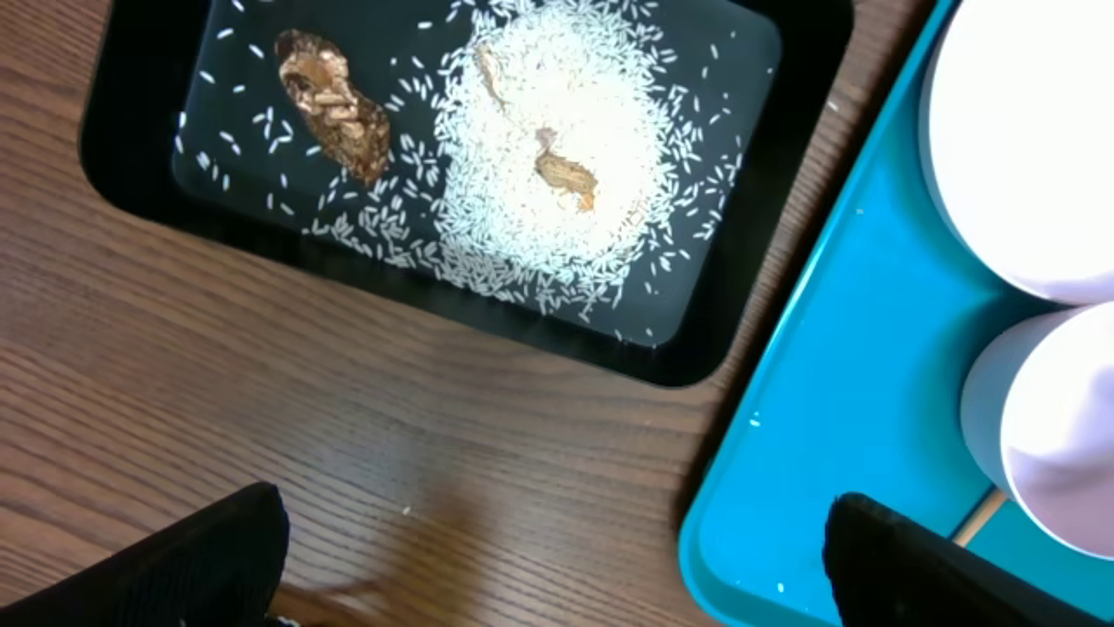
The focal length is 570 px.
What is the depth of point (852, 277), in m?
0.282
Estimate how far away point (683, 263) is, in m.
0.274
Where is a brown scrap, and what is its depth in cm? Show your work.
Position in the image: (342, 114)
Opposite edges: (282, 33), (383, 171)
Size in the image = sqrt((383 - 282)**2 + (171 - 33)**2) = 171 px
Real size ~ 6.9 cm
Distance = focal length * real size / size in the image = 570 * 6.9 / 171 = 23.0 cm
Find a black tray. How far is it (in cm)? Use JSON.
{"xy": [145, 80], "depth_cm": 22.3}
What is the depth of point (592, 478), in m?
0.291
